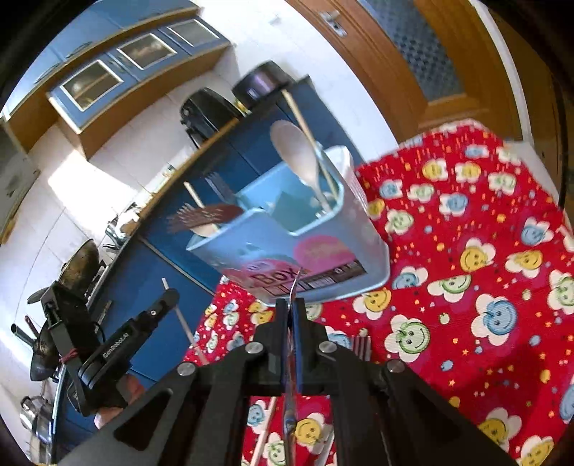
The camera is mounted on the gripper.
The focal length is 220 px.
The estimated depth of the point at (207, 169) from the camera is 689 mm.
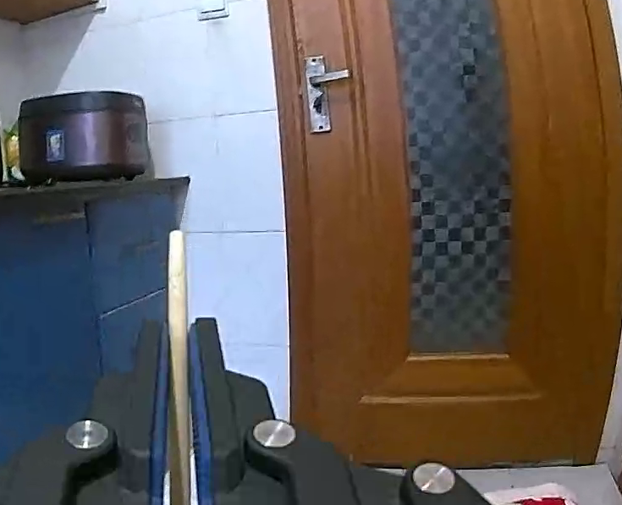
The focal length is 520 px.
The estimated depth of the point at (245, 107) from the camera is 1258 mm.
